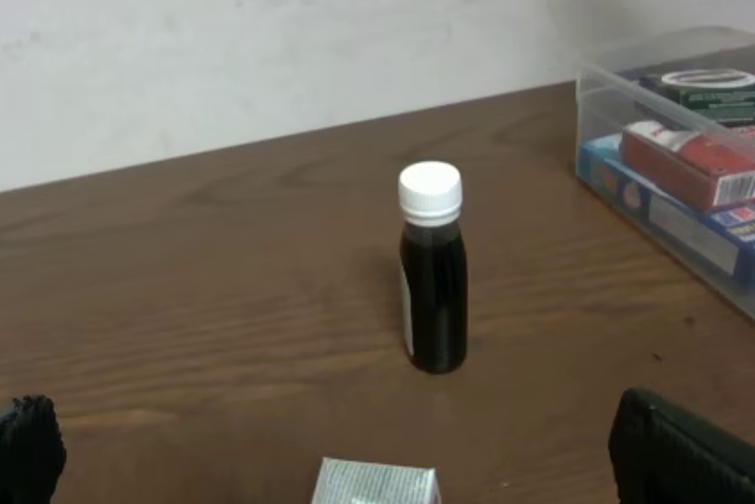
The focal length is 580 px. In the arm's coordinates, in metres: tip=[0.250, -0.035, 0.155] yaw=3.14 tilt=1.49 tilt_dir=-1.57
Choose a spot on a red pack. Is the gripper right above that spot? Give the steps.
Red pack: pixel (698, 171)
Spot straight below the gripper: below the image
Gap right in the image ≈ 0.215 m
Gap up in the image ≈ 0.245 m
Image right, in the arm's axes = (cos(yaw), sin(yaw)) = (cos(3.14), sin(3.14)) = (-1.000, 0.002)
Image up, in the arm's axes = (-sin(yaw), cos(yaw)) = (-0.002, -1.000)
Move = gap right × image right + gap up × image up = 0.215 × (-1.000, 0.002) + 0.245 × (-0.002, -1.000) = (-0.215, -0.245) m
Target = tip + move = (0.250, -0.035) + (-0.215, -0.245) = (0.035, -0.280) m
Length of the move = √((-0.215)² + (-0.245)²) = 0.326 m
Lined up (within 0.02 m)? 0.326 ≥ 0.02, so no
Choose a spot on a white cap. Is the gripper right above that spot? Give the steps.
White cap: pixel (431, 178)
Spot straight below the gripper: below the image
Gap right in the image ≈ 0.047 m
Gap up in the image ≈ 0.183 m
Image right, in the arm's axes = (cos(yaw), sin(yaw)) = (cos(3.14), sin(3.14)) = (-1.000, 0.002)
Image up, in the arm's axes = (-sin(yaw), cos(yaw)) = (-0.002, -1.000)
Move = gap right × image right + gap up × image up = 0.047 × (-1.000, 0.002) + 0.183 × (-0.002, -1.000) = (-0.047, -0.183) m
Target = tip + move = (0.250, -0.035) + (-0.047, -0.183) = (0.203, -0.218) m
Length of the move = √((-0.047)² + (-0.183)²) = 0.189 m
Lined up (within 0.02 m)? 0.189 ≥ 0.02, so no
